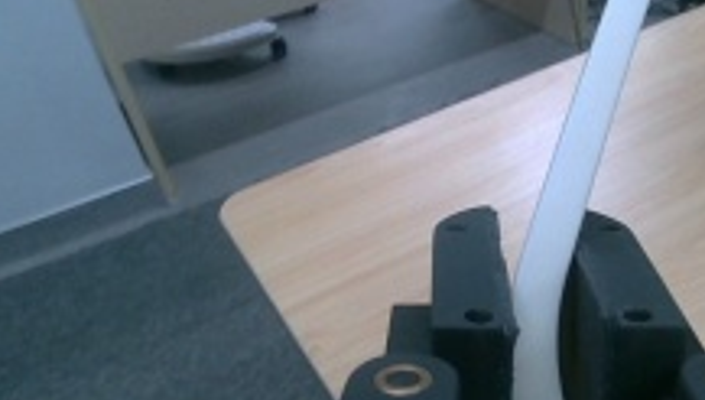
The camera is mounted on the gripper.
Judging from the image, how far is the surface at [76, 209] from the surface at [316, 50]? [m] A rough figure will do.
about 0.9 m
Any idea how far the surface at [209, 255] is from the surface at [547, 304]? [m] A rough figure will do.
about 1.4 m
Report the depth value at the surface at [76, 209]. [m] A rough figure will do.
about 1.5 m
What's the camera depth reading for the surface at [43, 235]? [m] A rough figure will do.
about 1.5 m
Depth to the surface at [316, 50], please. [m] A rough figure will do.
about 2.1 m
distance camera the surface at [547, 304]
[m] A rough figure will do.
about 0.1 m
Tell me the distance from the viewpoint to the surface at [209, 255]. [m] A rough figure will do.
about 1.4 m
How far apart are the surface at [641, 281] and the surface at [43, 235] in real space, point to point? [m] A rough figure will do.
about 1.6 m
